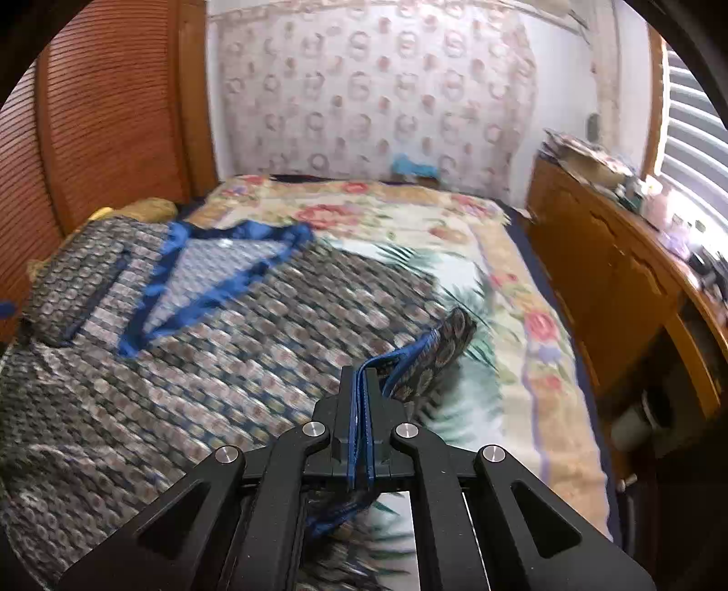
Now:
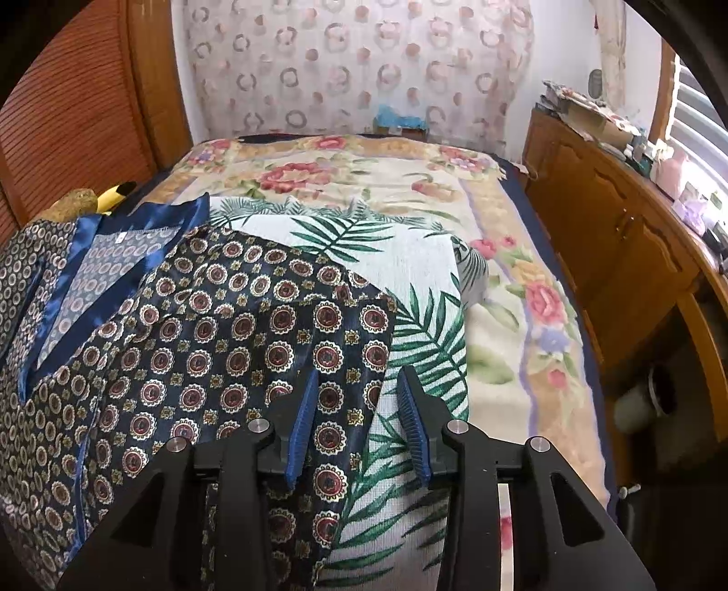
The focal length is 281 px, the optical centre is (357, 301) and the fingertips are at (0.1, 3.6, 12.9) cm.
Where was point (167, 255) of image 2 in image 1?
[286, 260]
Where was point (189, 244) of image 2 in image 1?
[304, 255]
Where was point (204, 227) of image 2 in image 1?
[313, 243]
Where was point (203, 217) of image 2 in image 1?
[309, 236]
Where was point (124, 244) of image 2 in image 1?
[232, 249]
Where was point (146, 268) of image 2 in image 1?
[271, 266]
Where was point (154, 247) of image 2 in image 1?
[269, 254]
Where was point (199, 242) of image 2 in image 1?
[312, 255]
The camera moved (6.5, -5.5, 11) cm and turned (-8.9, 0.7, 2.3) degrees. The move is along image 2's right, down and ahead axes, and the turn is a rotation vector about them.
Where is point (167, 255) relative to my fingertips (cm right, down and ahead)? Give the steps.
In image 1: (286, 260)
Lens distortion: too large to triangulate
Estimated depth ~ 17.0 cm
Right of the camera ~ -13.9 cm
Down from the camera ~ -3.4 cm
From the fingertips = (right, down, depth) - fingertips = (-13.9, -3.4, 17.0) - (0.1, 3.6, 12.9) = (-14.0, -7.0, 4.1) cm
Between the fingers? no
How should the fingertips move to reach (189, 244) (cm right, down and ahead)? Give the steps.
In image 1: (304, 255)
Lens distortion: too large to triangulate
Estimated depth ~ 17.9 cm
Right of the camera ~ -12.5 cm
Down from the camera ~ -4.2 cm
From the fingertips = (right, down, depth) - fingertips = (-12.5, -4.2, 17.9) - (0.1, 3.6, 12.9) = (-12.6, -7.8, 5.0) cm
Between the fingers? no
